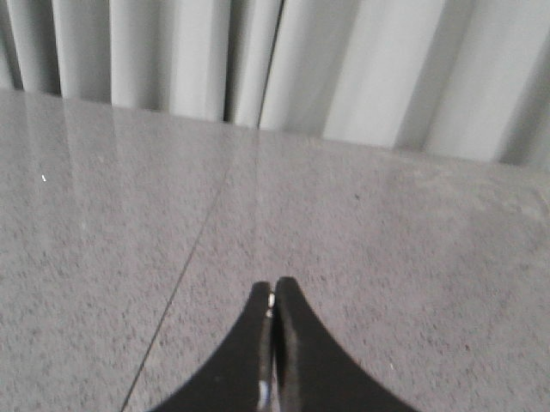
In camera coordinates, pixel (188,363) has a depth of 290 millimeters.
The z-distance from the camera to pixel (474,287) is 401 millimeters.
In camera coordinates, pixel (31,320) has a depth of 304 millimeters.
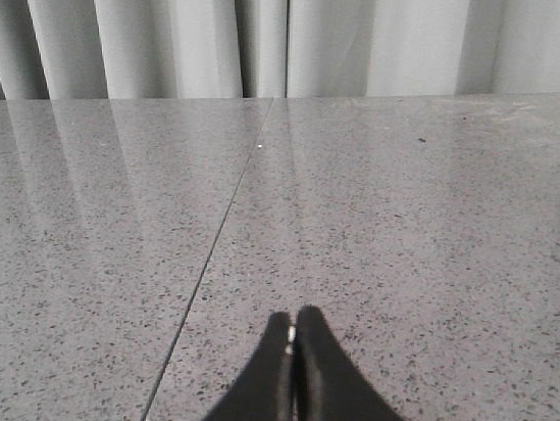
In camera coordinates, pixel (525,51) has a depth of 667 millimeters.
The z-distance from the camera to pixel (40,358) is 236 millimeters.
In camera coordinates, pixel (231,153) has a depth of 481 millimeters.
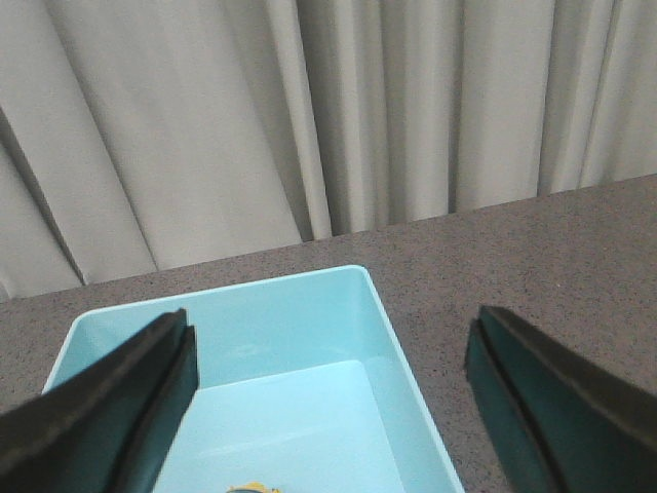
In camera coordinates, pixel (458,306) has a depth of 528 millimeters.
The z-distance from the camera to pixel (119,414) is 78 millimeters.
In camera coordinates, pixel (62,370) has a depth of 350 millimeters.
